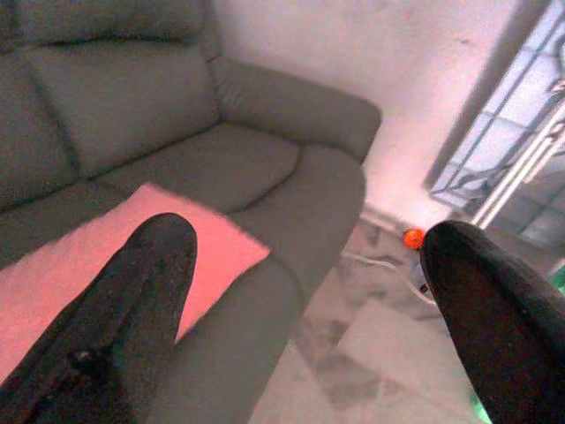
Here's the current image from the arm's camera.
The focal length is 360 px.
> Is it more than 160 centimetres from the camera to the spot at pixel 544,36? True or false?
false
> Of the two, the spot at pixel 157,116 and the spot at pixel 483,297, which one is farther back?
The spot at pixel 157,116 is farther.
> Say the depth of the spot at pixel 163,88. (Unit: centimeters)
91.0 centimetres or so.
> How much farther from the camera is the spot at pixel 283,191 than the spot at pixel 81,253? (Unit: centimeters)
The spot at pixel 283,191 is farther by 36.9 centimetres.
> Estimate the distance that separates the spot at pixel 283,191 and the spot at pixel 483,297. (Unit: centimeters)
approx 77.6 centimetres
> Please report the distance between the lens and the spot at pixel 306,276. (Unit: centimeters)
Close to 75.4 centimetres.
